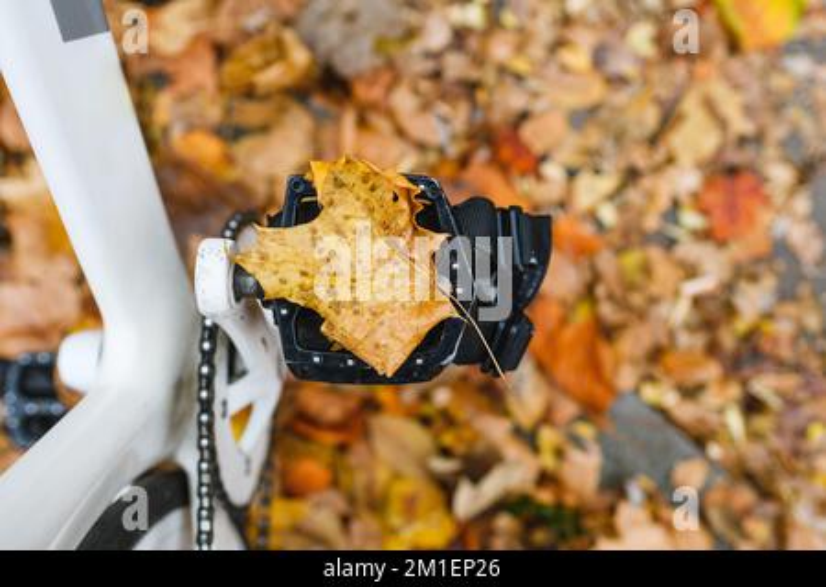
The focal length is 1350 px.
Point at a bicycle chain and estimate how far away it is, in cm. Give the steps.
Pixel: (206, 430)
Edges: (210, 547), (232, 217)
Apparent size = √((232 - 210)² + (547 - 217)²) = 331 px
Real size ≈ 18.1 cm
Depth = focal length · real size / apparent size = 1350 · 18.1 / 331 = 73.8 cm
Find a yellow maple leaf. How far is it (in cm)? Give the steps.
Pixel: (353, 274)
Edges: (311, 164), (413, 349)
Apparent size = √((413 - 311)² + (349 - 164)²) = 211 px
Real size ≈ 10.0 cm
Depth = focal length · real size / apparent size = 1350 · 10.0 / 211 = 64.0 cm
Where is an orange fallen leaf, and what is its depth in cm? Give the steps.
Pixel: (575, 353)
Edges: (540, 298), (608, 406)
Apparent size = √((608 - 540)² + (406 - 298)²) = 128 px
Real size ≈ 10.2 cm
Depth = focal length · real size / apparent size = 1350 · 10.2 / 128 = 107.6 cm
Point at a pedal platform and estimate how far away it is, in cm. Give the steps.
Pixel: (448, 332)
Edges: (276, 321), (547, 263)
Apparent size = √((547 - 276)² + (321 - 263)²) = 277 px
Real size ≈ 13.6 cm
Depth = focal length · real size / apparent size = 1350 · 13.6 / 277 = 66.3 cm
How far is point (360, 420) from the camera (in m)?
1.033
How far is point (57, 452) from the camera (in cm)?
65.2
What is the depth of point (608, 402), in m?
1.087
